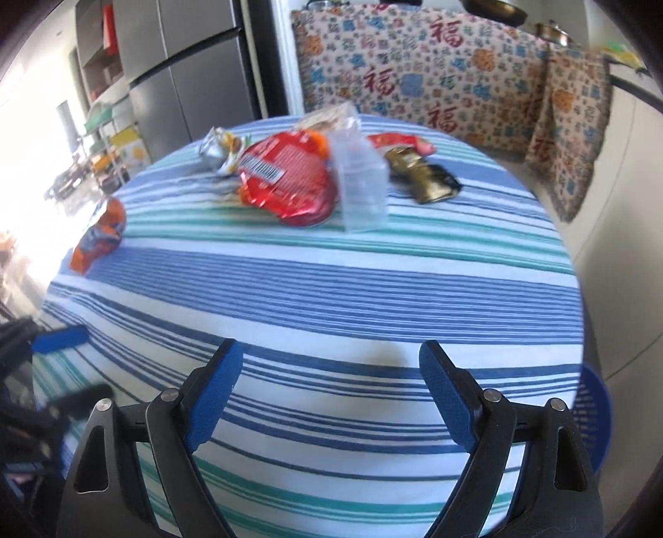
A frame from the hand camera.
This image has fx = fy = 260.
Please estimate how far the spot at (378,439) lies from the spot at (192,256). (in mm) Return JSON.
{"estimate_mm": 200}
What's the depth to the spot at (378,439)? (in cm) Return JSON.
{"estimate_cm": 10.6}
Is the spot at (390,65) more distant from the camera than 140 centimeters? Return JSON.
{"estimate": false}
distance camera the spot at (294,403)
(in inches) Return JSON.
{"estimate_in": 4.8}
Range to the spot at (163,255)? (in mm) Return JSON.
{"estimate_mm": 209}
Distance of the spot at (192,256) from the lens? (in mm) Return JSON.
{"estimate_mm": 203}
